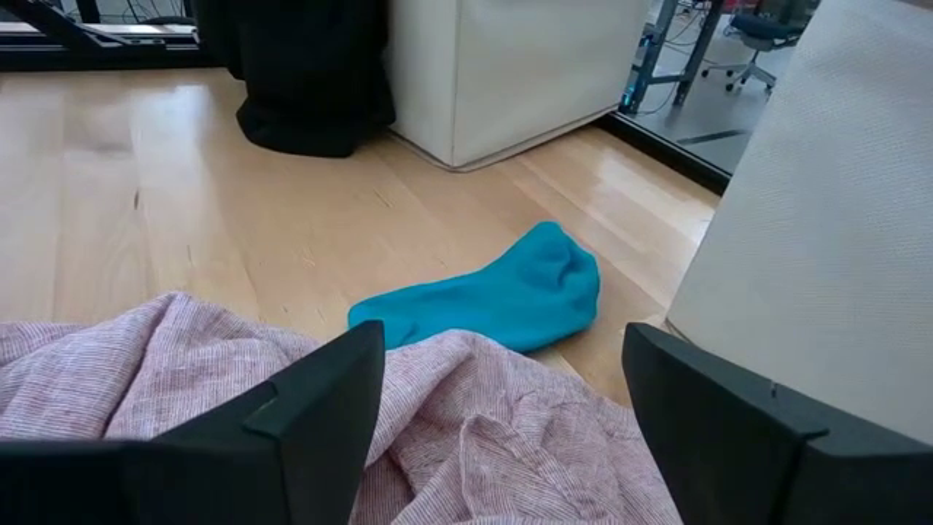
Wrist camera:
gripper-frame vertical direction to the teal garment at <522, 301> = down
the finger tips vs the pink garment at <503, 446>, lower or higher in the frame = higher
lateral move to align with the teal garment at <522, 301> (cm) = right by 2.2
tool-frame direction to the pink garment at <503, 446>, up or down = down
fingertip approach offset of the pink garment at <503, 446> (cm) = 4.1
